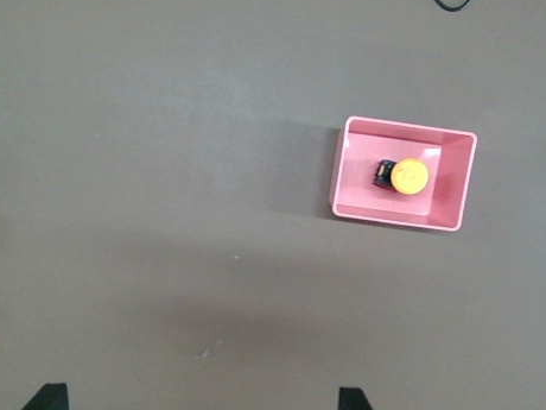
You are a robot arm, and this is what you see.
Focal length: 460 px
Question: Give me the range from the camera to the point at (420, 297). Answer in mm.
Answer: 603 mm

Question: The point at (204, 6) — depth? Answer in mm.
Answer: 558 mm

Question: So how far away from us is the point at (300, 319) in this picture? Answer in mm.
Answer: 594 mm

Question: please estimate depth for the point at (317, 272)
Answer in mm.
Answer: 591 mm

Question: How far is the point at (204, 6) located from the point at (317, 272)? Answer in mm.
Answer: 354 mm

